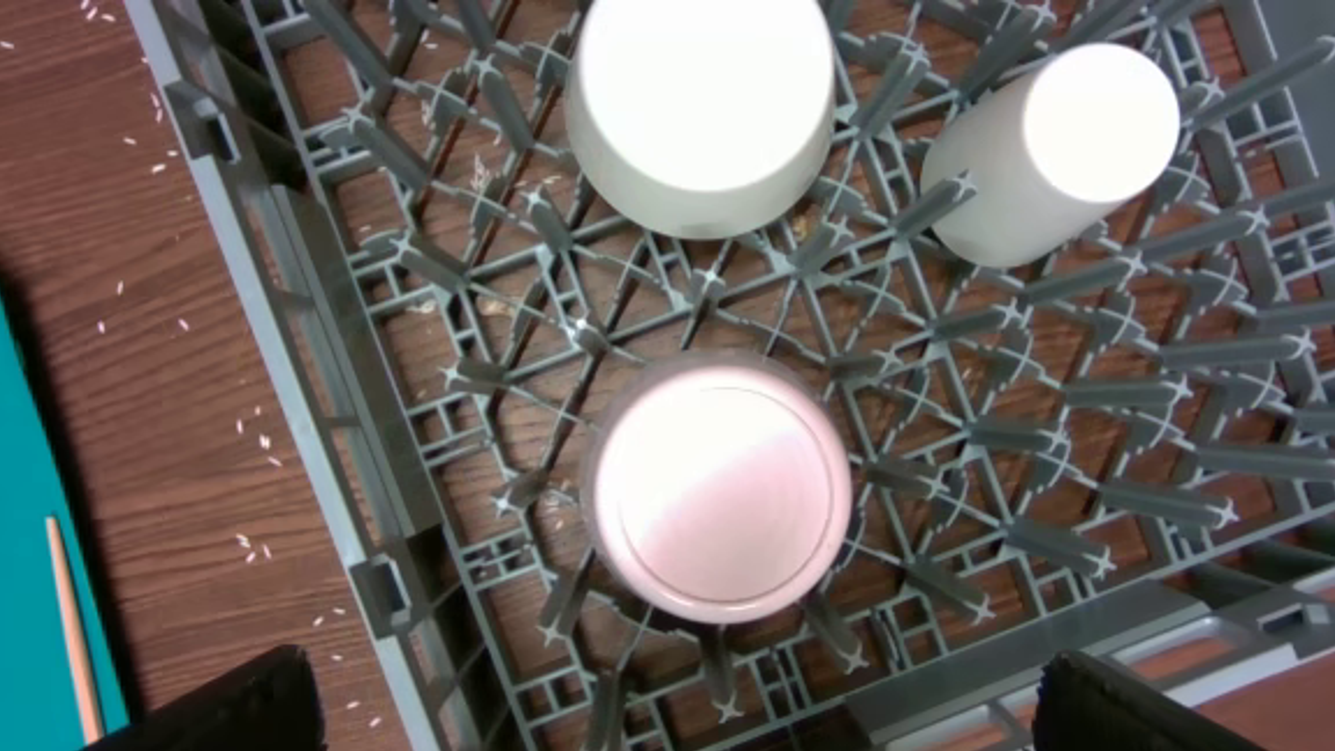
Q1. Would the centre of the photo get closer to the white cup if the white cup were nudged slightly rightward?
Options: yes | no
A1. no

Q2. If this photo were flipped vertically, which side would the white cup be on, left or right?
Options: right | left
A2. right

